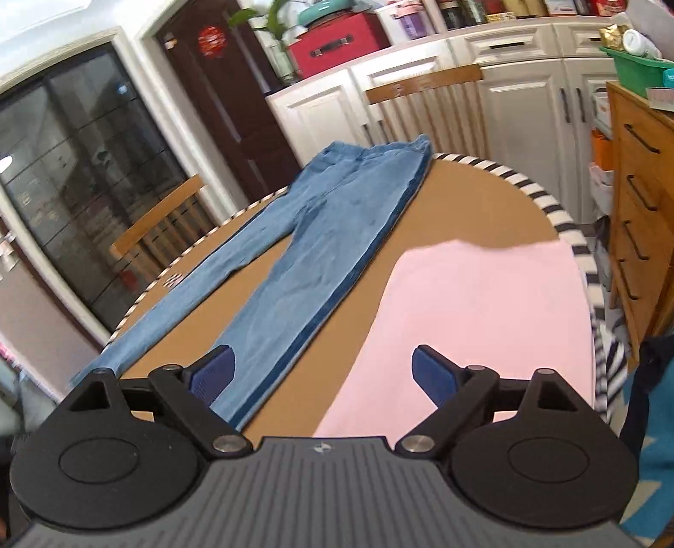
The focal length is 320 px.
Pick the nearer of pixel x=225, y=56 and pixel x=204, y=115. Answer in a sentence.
I'd say pixel x=225, y=56.

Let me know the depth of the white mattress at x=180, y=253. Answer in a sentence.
I don't see the white mattress anywhere in the frame.

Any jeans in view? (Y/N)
Y

